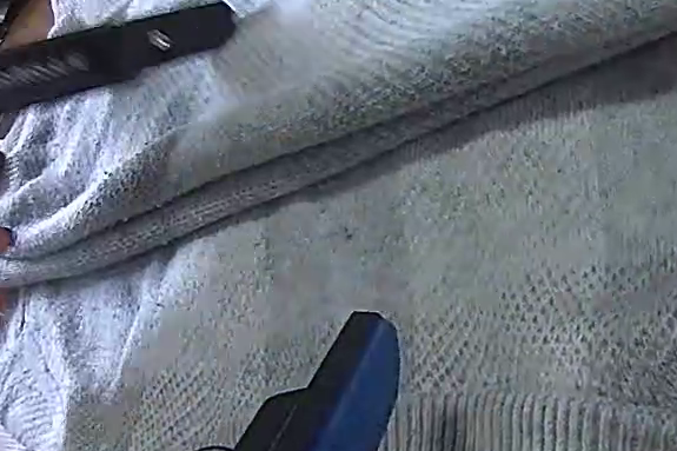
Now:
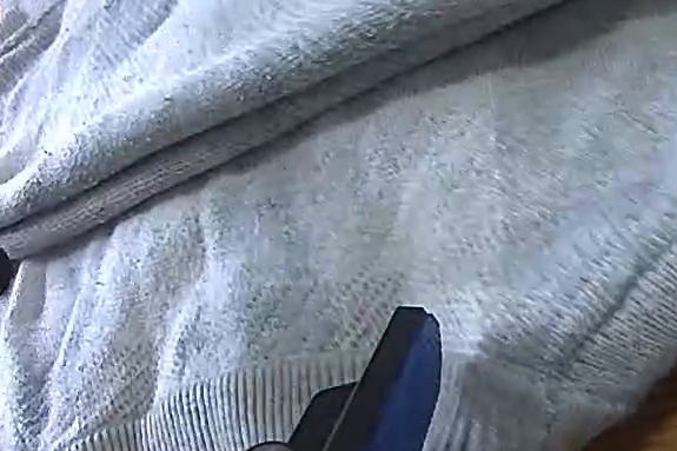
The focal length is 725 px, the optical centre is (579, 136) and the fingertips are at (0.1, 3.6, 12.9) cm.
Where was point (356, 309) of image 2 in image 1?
[440, 350]
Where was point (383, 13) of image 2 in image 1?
[476, 47]
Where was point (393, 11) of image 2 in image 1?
[488, 45]
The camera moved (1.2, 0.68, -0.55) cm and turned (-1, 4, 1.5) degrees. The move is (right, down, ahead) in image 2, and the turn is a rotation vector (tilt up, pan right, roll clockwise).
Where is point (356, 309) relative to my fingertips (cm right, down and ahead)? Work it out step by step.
Match in image 1: (440, 350)
Lens distortion: too large to triangulate
Estimated depth ≈ 16.2 cm
Right of the camera ≈ -5.3 cm
Down from the camera ≈ 4.1 cm
From the fingertips = (right, down, depth) - fingertips = (-5.3, 4.1, 16.2) - (0.1, 3.6, 12.9) = (-5.4, 0.5, 3.3) cm
Between the fingers? no
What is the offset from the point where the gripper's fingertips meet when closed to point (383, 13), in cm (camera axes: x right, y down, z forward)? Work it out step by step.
Match in image 1: (476, 47)
Lens distortion: too large to triangulate
Estimated depth ≈ 17.7 cm
Right of the camera ≈ -5.0 cm
Down from the camera ≈ -3.1 cm
From the fingertips = (right, down, depth) - fingertips = (-5.0, -3.1, 17.7) - (0.1, 3.6, 12.9) = (-5.1, -6.7, 4.8) cm
Between the fingers? no
